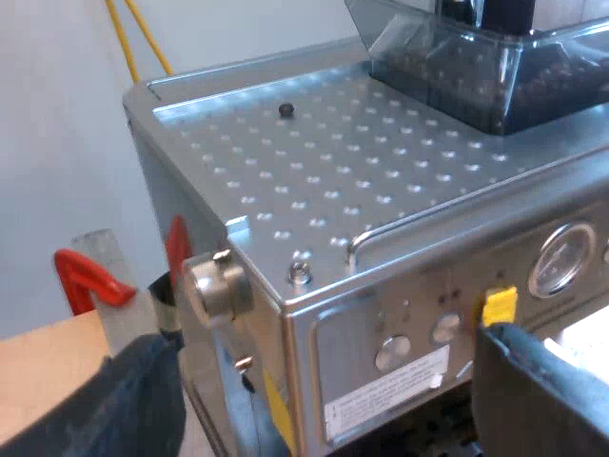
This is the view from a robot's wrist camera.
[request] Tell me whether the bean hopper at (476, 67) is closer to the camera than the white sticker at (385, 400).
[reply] No.
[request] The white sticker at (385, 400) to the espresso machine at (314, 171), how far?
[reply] 11.6 centimeters.
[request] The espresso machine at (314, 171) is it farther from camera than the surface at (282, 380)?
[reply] Yes.
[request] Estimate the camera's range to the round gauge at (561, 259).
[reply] 27.6 centimeters.
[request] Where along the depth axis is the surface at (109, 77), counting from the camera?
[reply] 101.2 centimeters.
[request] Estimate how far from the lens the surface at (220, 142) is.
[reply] 32.6 centimeters.
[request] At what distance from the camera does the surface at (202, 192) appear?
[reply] 27.2 centimeters.
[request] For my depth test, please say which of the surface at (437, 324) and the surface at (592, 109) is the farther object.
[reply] The surface at (592, 109).
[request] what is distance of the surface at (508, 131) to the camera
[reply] 31.0 centimeters.
